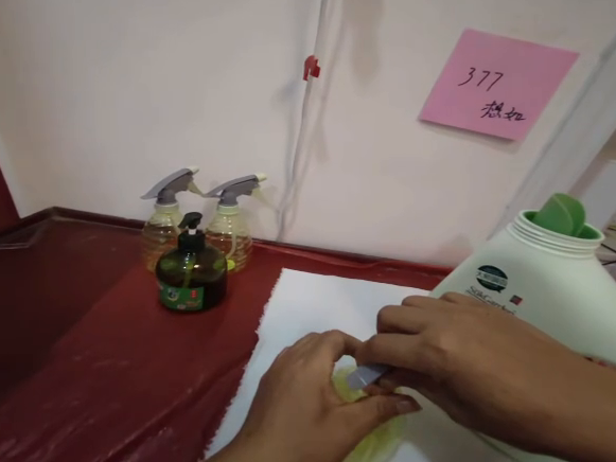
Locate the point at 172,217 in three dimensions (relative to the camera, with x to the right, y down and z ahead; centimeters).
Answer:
(-18.1, -2.7, 44.6)

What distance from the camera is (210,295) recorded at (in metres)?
0.44

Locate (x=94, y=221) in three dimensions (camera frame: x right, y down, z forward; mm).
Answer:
(-384, -26, 603)

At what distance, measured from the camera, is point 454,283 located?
316 mm

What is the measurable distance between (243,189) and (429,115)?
10.92 inches

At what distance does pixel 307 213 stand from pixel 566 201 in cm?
35.6

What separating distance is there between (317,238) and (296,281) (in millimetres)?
111

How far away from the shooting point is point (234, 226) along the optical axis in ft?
1.56

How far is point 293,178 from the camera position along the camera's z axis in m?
0.50

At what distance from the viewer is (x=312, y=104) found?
1.374 ft

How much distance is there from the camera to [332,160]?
0.47m

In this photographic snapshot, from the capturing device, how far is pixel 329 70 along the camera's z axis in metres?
0.39

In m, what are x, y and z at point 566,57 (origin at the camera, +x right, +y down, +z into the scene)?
(0.301, -0.268, 0.358)

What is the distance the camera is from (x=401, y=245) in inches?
22.37

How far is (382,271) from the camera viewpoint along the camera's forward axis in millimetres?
560

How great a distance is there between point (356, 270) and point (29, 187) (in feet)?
1.99

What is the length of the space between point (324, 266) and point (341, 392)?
0.980ft

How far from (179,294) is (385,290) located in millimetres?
287
